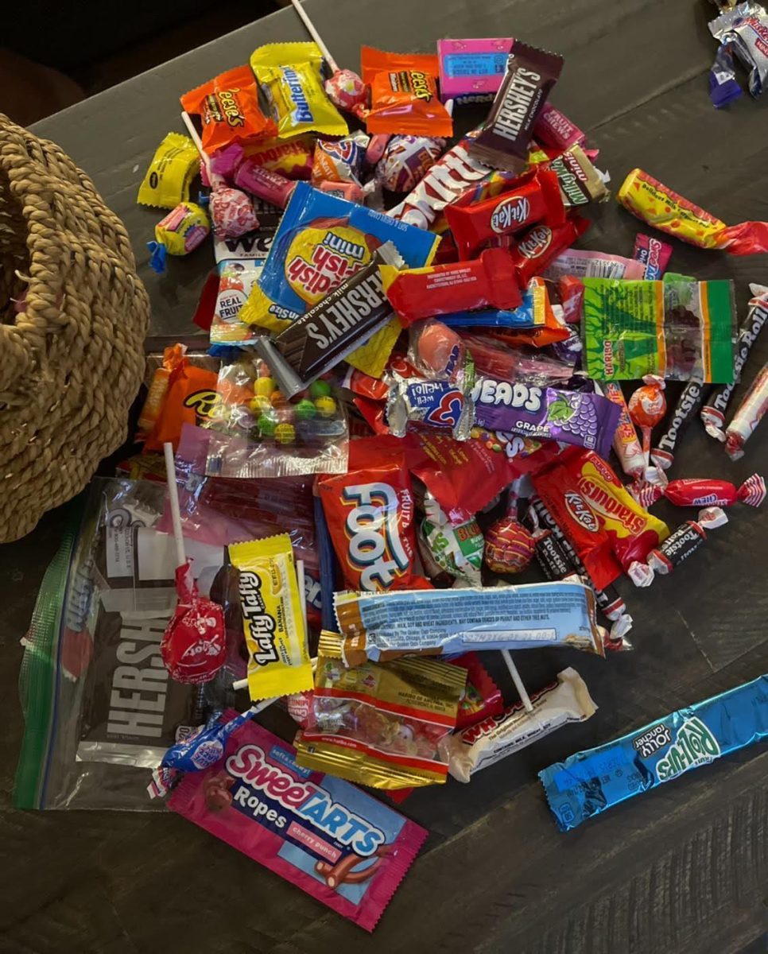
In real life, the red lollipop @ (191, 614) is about 105 mm long.
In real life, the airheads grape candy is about 68 mm long.
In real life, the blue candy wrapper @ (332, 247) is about 82 mm long.
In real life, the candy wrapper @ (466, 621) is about 113 mm long.
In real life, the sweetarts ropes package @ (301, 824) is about 109 mm long.
